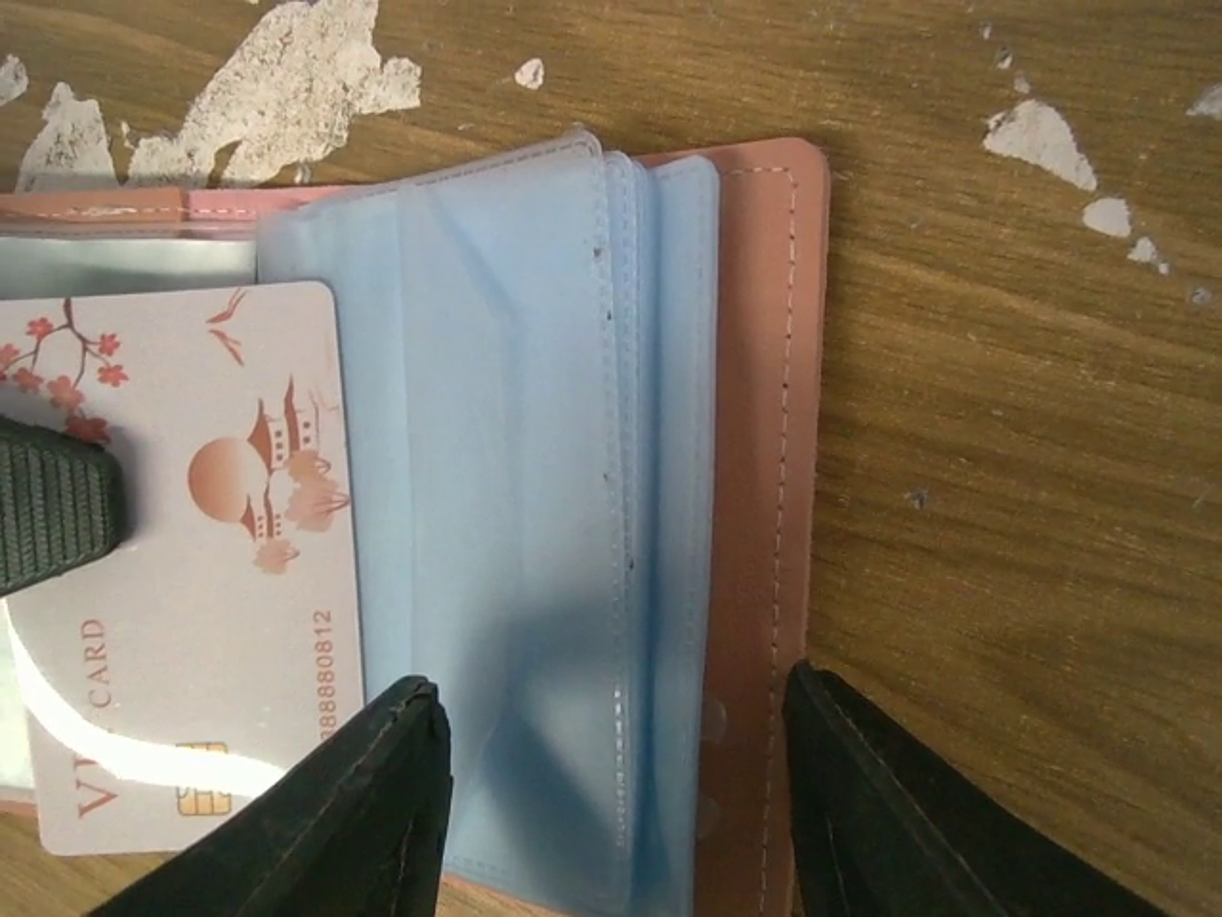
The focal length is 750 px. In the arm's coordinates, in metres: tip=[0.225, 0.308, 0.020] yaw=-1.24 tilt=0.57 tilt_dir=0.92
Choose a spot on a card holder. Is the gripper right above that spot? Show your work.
Card holder: pixel (755, 383)
Spot straight below the gripper: (617, 718)
Offset right in the picture ~ 0.018 m
Offset up in the picture ~ 0.043 m
Picture right, in the arm's axes = (cos(yaw), sin(yaw)) = (cos(-1.24), sin(-1.24)) = (0.325, -0.946)
Picture up, in the arm's axes = (-sin(yaw), cos(yaw)) = (0.946, 0.325)
Move = offset right * picture right + offset up * picture up = 0.018 * (0.325, -0.946) + 0.043 * (0.946, 0.325) = (0.047, -0.003) m
Goal = tip + move = (0.225, 0.308) + (0.047, -0.003) = (0.272, 0.305) m
Distance to move = sqrt(0.047**2 + (-0.003)**2) = 0.047 m
Lined up (within 0.02 m)? 0.047 >= 0.02, so no
